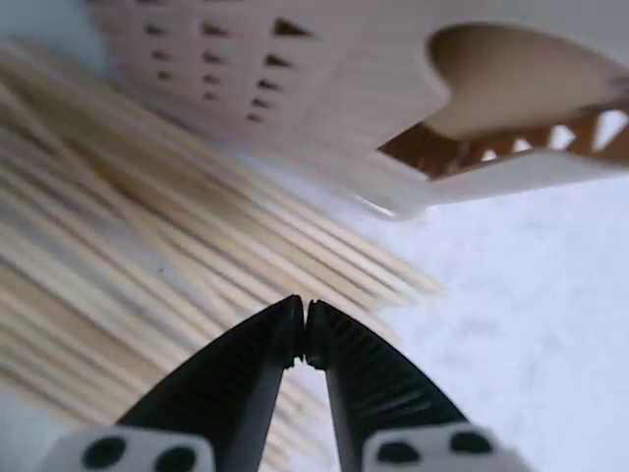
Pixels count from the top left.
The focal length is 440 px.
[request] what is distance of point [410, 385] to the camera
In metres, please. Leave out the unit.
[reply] 0.095
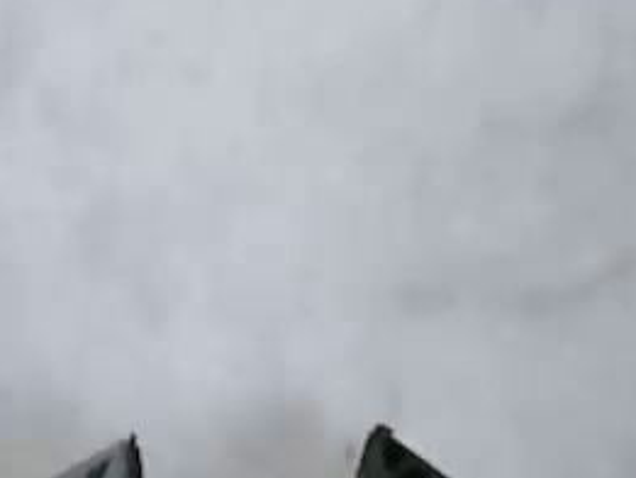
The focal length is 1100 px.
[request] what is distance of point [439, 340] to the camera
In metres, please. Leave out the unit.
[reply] 0.136
